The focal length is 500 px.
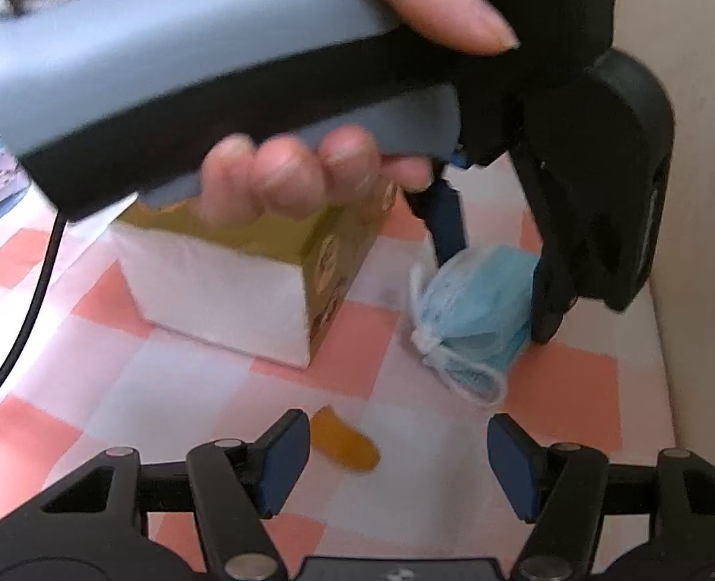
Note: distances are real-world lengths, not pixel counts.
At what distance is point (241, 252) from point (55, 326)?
0.131 m

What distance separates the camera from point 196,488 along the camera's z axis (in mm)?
76

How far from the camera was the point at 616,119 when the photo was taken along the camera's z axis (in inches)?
4.16

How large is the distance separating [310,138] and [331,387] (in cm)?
12.6

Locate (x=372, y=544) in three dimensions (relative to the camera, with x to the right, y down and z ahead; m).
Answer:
(0.004, 0.088, 0.158)

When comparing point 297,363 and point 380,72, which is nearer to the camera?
point 380,72

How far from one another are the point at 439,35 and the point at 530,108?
0.128 ft

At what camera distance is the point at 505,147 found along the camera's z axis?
0.141 metres

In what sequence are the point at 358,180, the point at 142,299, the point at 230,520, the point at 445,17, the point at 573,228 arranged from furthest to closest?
the point at 142,299 → the point at 573,228 → the point at 358,180 → the point at 445,17 → the point at 230,520

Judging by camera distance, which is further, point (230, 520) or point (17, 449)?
point (17, 449)

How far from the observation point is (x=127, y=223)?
0.649ft

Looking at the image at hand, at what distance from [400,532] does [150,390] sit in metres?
0.122

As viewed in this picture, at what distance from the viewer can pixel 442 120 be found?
0.447ft

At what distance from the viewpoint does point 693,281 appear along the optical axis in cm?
21.0

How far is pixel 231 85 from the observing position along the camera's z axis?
0.089 m

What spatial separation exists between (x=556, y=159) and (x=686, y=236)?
6.19 inches

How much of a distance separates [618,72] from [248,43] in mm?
86

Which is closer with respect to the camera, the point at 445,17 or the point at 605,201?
the point at 445,17

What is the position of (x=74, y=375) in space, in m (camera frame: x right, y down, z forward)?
(-0.136, 0.039, 0.208)

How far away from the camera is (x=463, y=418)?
19.9 centimetres

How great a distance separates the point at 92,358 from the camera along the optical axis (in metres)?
0.217

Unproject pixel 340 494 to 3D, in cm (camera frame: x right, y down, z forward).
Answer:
(-0.7, 7.5, 17.3)

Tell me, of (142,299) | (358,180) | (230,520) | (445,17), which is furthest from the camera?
(142,299)
